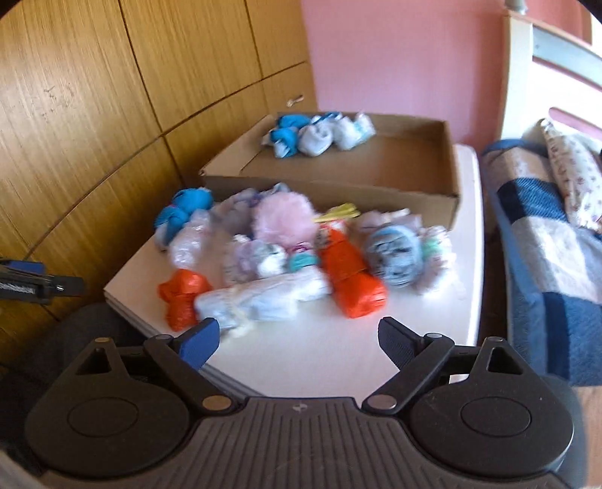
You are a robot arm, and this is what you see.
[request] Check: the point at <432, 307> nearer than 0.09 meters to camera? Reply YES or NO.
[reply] NO.
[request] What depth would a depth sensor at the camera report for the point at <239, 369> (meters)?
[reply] 0.205 meters.
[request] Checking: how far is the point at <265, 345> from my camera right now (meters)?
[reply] 0.217 meters.
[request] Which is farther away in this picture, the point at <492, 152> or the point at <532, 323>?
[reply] The point at <492, 152>.
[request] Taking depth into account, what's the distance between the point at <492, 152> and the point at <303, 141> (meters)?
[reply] 0.649 meters.
